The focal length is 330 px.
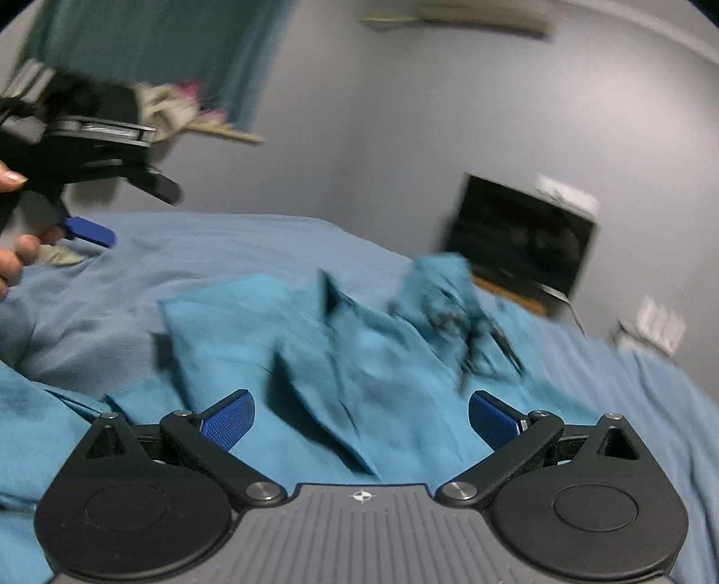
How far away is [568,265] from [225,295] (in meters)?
1.830

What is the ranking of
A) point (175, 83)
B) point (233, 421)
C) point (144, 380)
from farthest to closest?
point (175, 83), point (144, 380), point (233, 421)

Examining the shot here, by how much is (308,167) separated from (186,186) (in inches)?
38.02

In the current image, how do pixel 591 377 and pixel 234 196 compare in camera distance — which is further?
pixel 234 196

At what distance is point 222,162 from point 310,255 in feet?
4.779

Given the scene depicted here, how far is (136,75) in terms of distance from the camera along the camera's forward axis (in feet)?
3.693

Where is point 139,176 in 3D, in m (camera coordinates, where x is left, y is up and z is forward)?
(0.159, 0.094, 0.179)

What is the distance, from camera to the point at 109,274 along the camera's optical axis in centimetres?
40.0

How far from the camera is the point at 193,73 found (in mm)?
1372

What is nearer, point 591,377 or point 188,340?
point 188,340

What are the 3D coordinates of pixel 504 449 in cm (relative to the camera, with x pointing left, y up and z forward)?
(-3.4, -3.4, 7.0)

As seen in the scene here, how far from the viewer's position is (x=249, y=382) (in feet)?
0.994

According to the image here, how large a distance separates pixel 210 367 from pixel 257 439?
0.276 ft

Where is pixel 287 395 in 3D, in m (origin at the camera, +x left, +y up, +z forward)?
(0.077, -0.084, 0.314)

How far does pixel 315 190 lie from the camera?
8.036 feet

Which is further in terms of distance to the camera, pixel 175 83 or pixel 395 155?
pixel 395 155

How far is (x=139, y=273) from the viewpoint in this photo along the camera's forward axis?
0.431 m

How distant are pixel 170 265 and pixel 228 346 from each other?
10.55 inches

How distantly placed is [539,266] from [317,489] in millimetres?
1963

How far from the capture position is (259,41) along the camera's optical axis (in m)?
1.496

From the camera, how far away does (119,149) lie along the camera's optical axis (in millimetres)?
160

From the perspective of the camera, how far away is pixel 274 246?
2.559ft

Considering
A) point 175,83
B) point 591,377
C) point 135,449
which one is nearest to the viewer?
point 135,449
